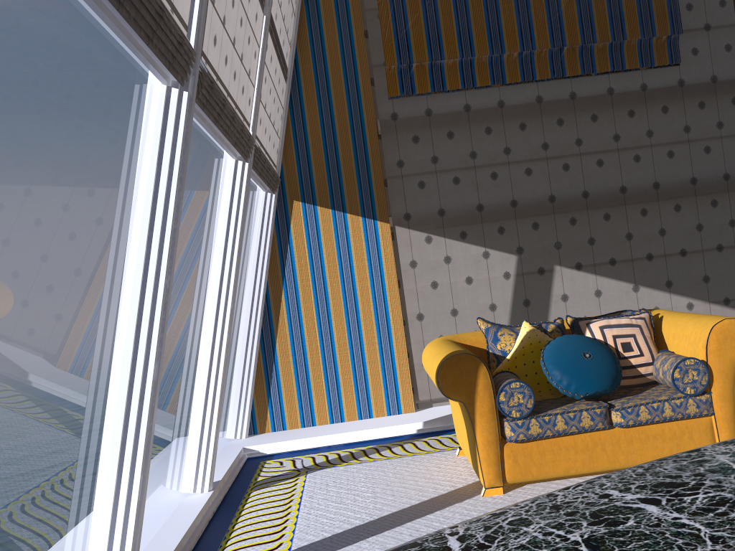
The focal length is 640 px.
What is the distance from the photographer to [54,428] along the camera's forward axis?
2144 cm

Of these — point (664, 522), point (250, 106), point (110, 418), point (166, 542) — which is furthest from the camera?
point (110, 418)

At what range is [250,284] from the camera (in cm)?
546

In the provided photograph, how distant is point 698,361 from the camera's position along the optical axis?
3562 mm

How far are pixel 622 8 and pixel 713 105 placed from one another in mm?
1228

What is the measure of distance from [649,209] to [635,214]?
0.14 meters

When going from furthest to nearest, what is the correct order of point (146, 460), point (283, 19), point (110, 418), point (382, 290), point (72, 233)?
1. point (72, 233)
2. point (110, 418)
3. point (382, 290)
4. point (283, 19)
5. point (146, 460)

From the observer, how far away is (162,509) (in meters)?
8.60

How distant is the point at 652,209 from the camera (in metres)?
5.78

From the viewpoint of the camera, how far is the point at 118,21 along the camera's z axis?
1.98 metres

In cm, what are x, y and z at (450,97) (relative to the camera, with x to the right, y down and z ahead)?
(62, -165, 570)

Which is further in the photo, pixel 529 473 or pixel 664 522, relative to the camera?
pixel 529 473

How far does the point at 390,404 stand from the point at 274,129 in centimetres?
255

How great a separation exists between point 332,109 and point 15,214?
19908mm

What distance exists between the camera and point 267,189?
18.0 feet

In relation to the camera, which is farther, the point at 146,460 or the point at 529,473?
the point at 529,473

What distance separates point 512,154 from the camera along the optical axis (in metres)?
5.72

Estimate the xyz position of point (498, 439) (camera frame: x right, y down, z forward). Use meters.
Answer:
(0.66, 0.88, 3.57)

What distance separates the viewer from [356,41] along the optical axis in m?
5.63

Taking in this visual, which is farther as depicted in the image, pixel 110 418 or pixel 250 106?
pixel 110 418

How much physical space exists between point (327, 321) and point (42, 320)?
19441 millimetres

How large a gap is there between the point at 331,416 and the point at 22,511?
779 inches

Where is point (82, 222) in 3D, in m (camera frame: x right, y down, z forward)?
(-10.65, -2.12, 22.67)
